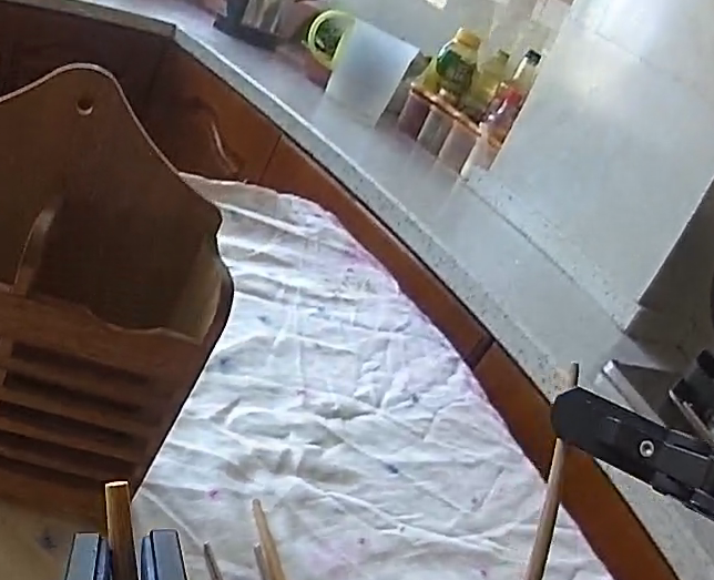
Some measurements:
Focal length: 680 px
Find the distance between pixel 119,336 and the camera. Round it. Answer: Depth: 23 centimetres.
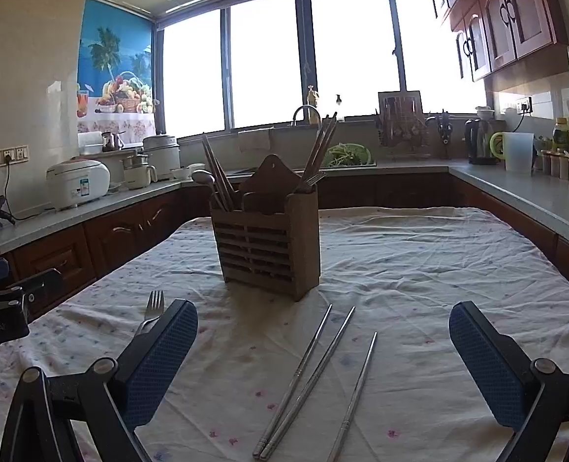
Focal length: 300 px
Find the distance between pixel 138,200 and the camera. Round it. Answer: Depth: 134 centimetres.
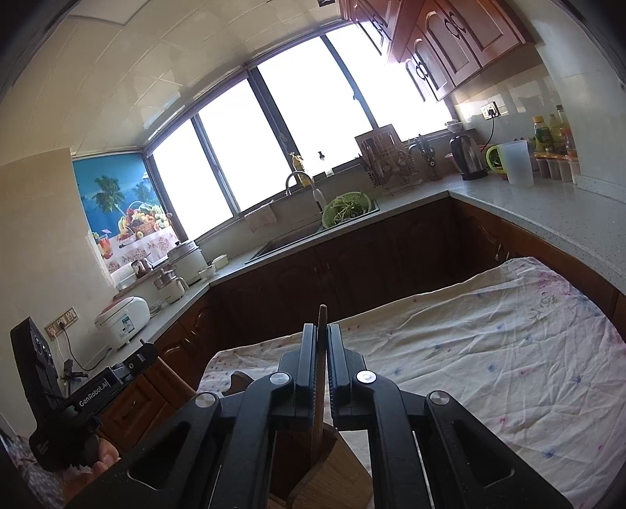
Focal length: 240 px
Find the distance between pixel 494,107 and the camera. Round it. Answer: Depth: 84 centimetres.
